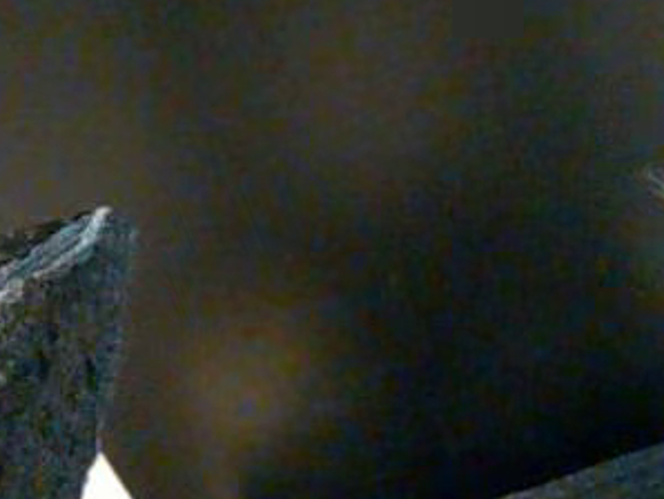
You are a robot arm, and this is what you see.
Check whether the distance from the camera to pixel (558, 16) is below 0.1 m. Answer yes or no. No.
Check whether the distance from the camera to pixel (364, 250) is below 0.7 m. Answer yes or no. Yes.
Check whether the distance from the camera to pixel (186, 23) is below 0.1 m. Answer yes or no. No.
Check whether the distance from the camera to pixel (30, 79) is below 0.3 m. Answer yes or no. Yes.
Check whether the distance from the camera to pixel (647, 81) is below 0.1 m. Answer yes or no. No.
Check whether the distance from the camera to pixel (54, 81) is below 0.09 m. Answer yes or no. No.
